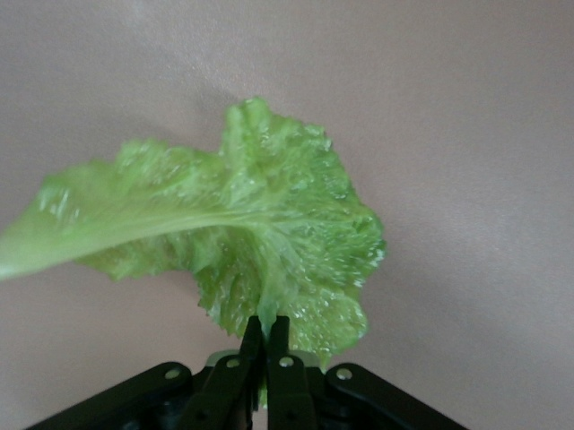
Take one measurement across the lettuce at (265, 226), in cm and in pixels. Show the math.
Actual size: about 15.0 cm
Edges: (62, 172), (383, 257)
Apparent size = sqrt((383 - 62)^2 + (257 - 172)^2) = 332 px
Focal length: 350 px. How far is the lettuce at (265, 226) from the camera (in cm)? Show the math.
Depth = focal length * actual size / apparent size = 350 * 15.0 / 332 = 15.8 cm
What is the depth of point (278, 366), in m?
0.116
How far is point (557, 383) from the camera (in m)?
0.214
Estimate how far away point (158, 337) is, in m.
0.208
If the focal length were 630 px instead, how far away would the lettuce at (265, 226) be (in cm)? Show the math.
Depth = focal length * actual size / apparent size = 630 * 15.0 / 332 = 28.5 cm
